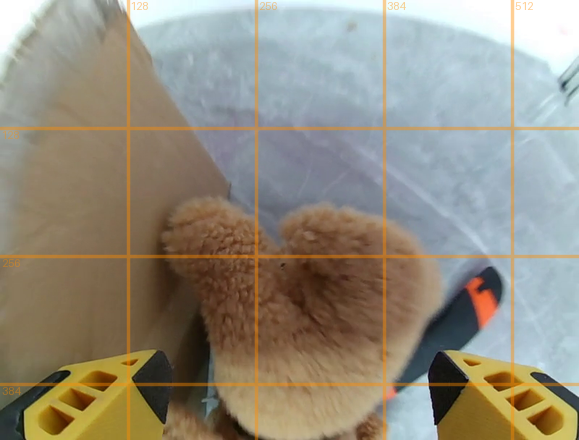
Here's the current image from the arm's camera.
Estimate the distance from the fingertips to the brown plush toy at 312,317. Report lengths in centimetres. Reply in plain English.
It measures 4.3 cm.
